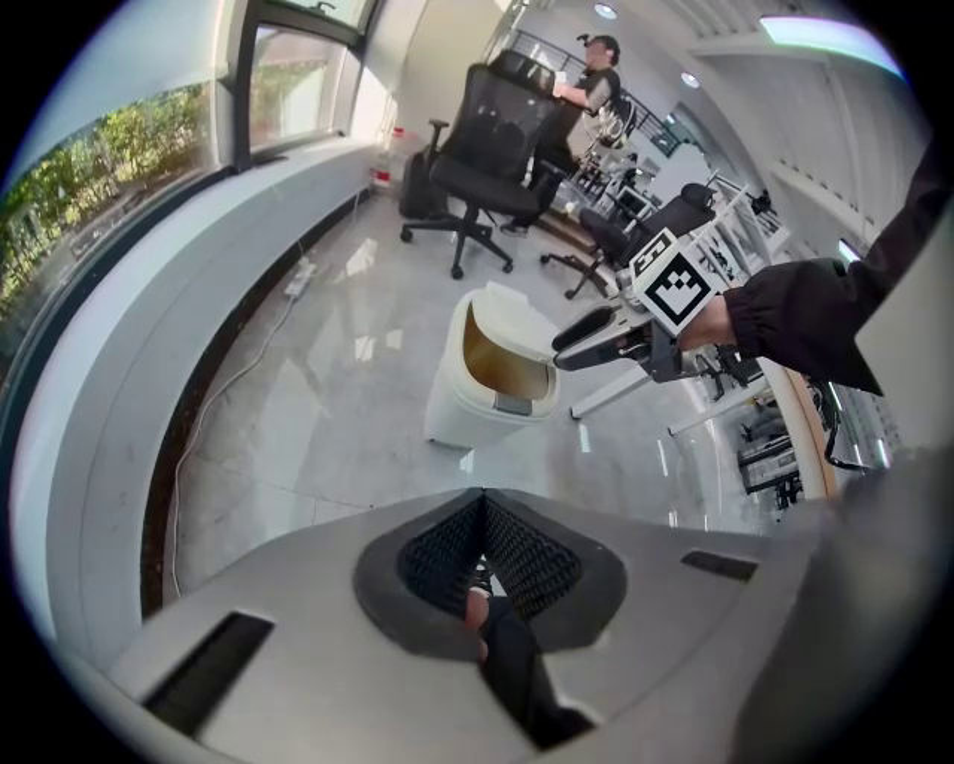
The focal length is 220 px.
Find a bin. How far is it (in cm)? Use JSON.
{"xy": [485, 405], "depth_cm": 34.0}
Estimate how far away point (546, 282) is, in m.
1.393
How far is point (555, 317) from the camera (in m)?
1.223
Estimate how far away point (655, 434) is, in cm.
108.9
